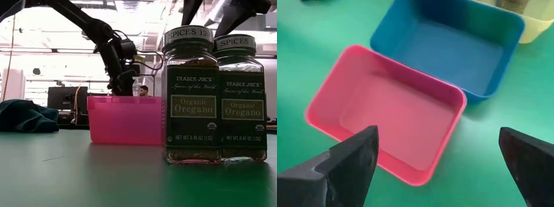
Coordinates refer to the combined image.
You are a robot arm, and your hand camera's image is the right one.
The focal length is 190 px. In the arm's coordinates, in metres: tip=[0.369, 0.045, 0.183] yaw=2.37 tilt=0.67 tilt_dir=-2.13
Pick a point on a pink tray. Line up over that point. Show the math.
Pink tray: at (385, 112)
Where the gripper would land: (449, 149)
Gap right in the image ≈ -0.098 m
Gap up in the image ≈ 0.056 m
Image right, in the arm's axes = (cos(yaw), sin(yaw)) = (cos(2.37), sin(2.37)) = (-0.717, 0.697)
Image up, in the arm's axes = (-sin(yaw), cos(yaw)) = (-0.697, -0.717)
Move = gap right * image right + gap up * image up = -0.098 * (-0.717, 0.697) + 0.056 * (-0.697, -0.717) = (0.031, -0.108) m
New position = tip + move = (0.369, 0.045) + (0.031, -0.108) = (0.400, -0.063) m
Distance to move = sqrt(0.031^2 + (-0.108)^2) = 0.112 m
Lined up before moving (within 0.02 m)? 0.112 >= 0.02, so no
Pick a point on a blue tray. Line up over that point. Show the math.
Blue tray: at (450, 43)
Where the gripper would land: (449, 149)
Gap right in the image ≈ 0.009 m
Gap up in the image ≈ 0.173 m
Image right, in the arm's axes = (cos(yaw), sin(yaw)) = (cos(2.37), sin(2.37)) = (-0.717, 0.697)
Image up, in the arm's axes = (-sin(yaw), cos(yaw)) = (-0.697, -0.717)
Move = gap right * image right + gap up * image up = 0.009 * (-0.717, 0.697) + 0.173 * (-0.697, -0.717) = (-0.127, -0.118) m
New position = tip + move = (0.369, 0.045) + (-0.127, -0.118) = (0.242, -0.073) m
Distance to move = sqrt((-0.127)^2 + (-0.118)^2) = 0.173 m
Lined up before moving (within 0.02 m)? 0.173 >= 0.02, so no
